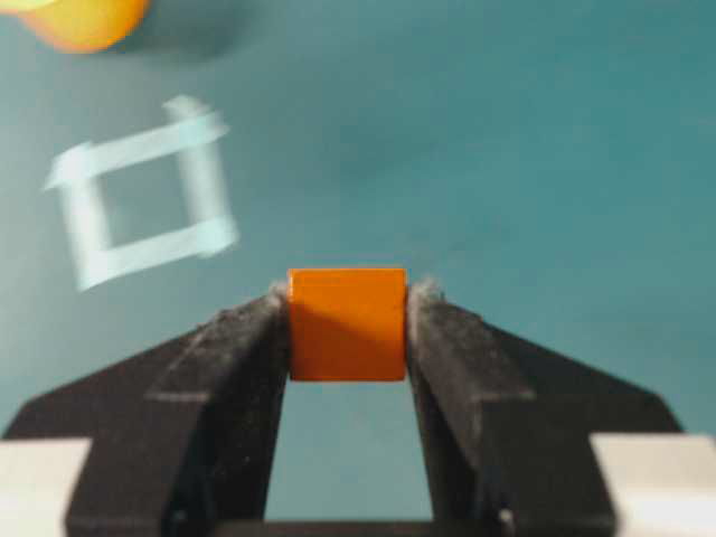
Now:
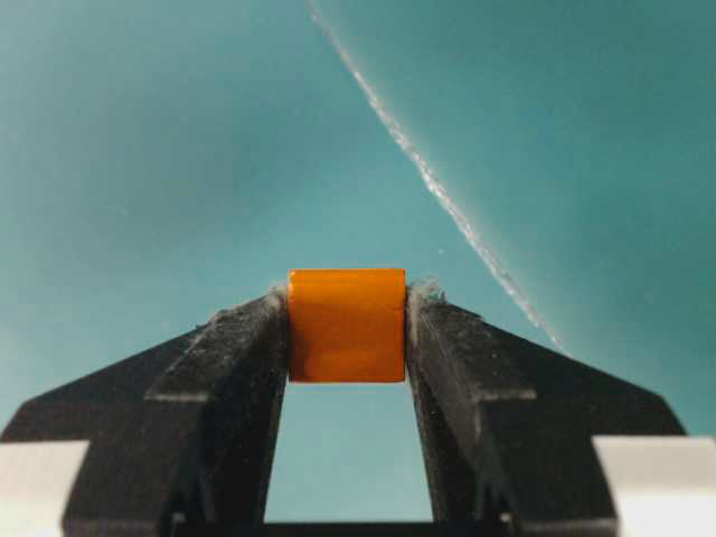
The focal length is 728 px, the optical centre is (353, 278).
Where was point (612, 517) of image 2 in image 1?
on the gripper
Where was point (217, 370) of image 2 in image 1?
on the gripper
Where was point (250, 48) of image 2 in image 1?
out of view
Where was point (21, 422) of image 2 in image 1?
on the gripper
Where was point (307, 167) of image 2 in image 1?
out of view
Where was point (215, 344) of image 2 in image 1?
on the gripper
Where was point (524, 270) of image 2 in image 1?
out of view
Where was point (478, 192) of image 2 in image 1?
out of view
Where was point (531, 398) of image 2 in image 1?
on the gripper
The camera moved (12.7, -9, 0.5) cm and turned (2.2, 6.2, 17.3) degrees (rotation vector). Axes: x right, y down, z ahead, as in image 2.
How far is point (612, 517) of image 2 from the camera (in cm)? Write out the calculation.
In image 1: it moves with the camera, so can't triangulate
Depth by eye: about 7.7 cm
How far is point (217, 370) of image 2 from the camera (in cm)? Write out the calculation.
In image 1: it moves with the camera, so can't triangulate
Depth by eye: about 10.2 cm
